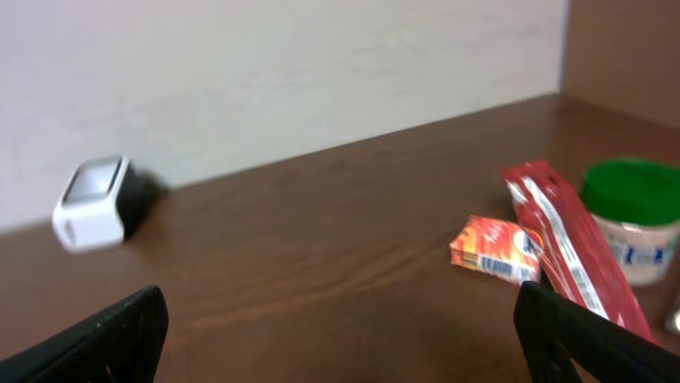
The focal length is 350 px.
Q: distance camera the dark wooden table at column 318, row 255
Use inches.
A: 14.9 inches, roughly.
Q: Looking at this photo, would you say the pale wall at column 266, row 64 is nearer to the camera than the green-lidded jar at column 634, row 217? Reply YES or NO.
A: NO
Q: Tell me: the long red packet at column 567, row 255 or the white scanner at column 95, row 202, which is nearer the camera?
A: The closer one is the long red packet.
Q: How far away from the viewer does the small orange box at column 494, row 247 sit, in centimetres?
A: Looks like 30.1 centimetres.
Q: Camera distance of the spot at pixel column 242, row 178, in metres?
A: Its depth is about 0.581 metres.
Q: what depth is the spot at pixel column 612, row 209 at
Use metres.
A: Maybe 0.254 metres.
